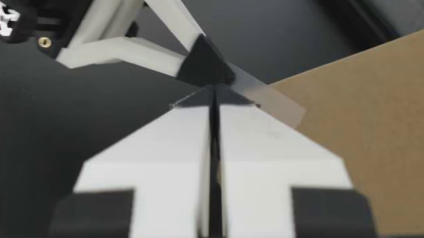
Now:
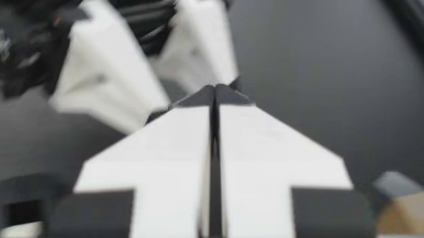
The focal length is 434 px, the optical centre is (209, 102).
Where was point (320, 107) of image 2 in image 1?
hidden
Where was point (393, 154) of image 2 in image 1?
[271, 71]
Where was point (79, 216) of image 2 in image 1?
on the gripper
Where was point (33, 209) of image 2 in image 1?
out of view
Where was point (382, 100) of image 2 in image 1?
[258, 19]
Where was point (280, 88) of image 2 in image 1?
[148, 21]
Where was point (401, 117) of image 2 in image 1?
[277, 33]
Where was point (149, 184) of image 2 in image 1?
on the gripper
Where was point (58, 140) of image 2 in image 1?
out of view
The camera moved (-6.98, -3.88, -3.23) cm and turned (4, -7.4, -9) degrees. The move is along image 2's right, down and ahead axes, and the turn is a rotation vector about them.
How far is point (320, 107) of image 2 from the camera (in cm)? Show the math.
Match in image 1: hidden, so can't triangulate
Depth ≈ 45.1 cm
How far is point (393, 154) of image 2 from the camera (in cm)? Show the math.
Match in image 1: (271, 71)
Lens distortion: small
Corrected for the turn = (271, 71) rotated by (-4, 7.4, 9) degrees = (331, 116)
Shift in x = 331 − 393 = -62 px
Pixels from centre = 331 − 209 = 122 px
Depth = (focal length × move right − pixels from centre × move ahead) / shift = (434 × (-6.98) − 122 × (-3.23)) / (-62) = (-3029.32 − (-394.06)) / (-62) = -2635.26 / (-62) = 42.5 cm
